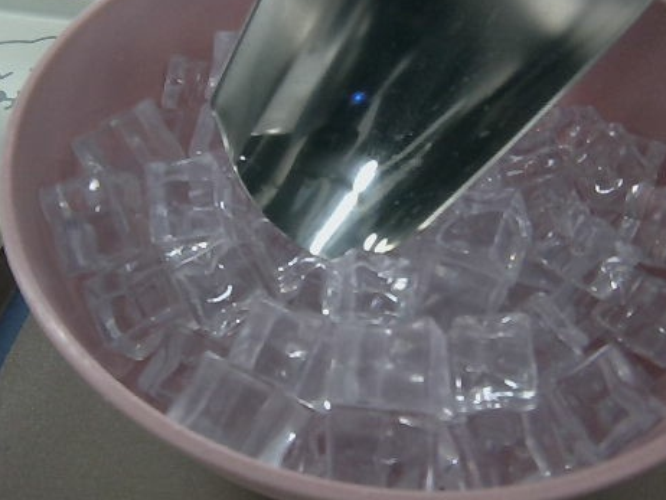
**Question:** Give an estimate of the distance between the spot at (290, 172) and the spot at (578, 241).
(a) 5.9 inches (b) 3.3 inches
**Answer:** (b)

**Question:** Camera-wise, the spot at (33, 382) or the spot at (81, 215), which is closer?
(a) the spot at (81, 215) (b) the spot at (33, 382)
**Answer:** (a)

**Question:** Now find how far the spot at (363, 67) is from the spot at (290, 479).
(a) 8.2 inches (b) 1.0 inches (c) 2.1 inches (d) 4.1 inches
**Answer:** (d)

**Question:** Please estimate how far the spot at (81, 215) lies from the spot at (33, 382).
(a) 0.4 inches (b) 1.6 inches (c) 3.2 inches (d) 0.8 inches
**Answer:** (c)

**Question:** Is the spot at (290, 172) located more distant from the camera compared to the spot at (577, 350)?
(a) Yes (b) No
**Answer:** (a)

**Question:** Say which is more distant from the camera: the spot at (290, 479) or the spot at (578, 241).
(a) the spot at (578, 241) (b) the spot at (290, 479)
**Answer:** (a)

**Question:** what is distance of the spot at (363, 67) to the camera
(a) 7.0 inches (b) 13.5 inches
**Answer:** (a)

